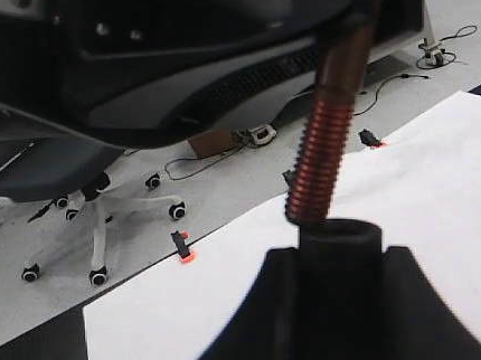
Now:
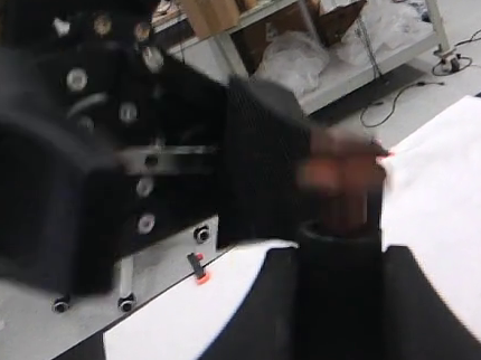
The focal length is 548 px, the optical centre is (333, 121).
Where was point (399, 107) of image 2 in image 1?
[382, 98]
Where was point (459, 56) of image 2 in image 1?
[443, 51]
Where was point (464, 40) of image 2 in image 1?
[449, 36]
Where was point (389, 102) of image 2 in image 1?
[372, 92]
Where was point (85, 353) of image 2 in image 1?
[62, 327]
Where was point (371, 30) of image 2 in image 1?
hidden
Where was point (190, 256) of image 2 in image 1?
[174, 234]
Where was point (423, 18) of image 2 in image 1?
hidden
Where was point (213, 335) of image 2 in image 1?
[198, 316]
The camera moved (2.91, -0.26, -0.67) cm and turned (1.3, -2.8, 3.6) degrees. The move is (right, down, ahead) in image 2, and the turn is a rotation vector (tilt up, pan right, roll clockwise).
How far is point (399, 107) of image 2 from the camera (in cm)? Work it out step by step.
Same point in image 1: (382, 98)
Lens distortion: small
Without the rotation = (382, 98) rotated by (-1.3, 2.8, -3.6) degrees = (408, 106)
Shift in x = 408 - 399 = 9 px, too small to triangulate
Estimated depth ≈ 253.7 cm
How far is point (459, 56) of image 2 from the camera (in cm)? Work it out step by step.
Same point in image 1: (443, 51)
Lens distortion: small
Without the rotation = (443, 51) rotated by (-1.3, 2.8, -3.6) degrees = (467, 55)
Shift in x = 467 - 459 = 8 px, too small to triangulate
Estimated depth ≈ 274.5 cm
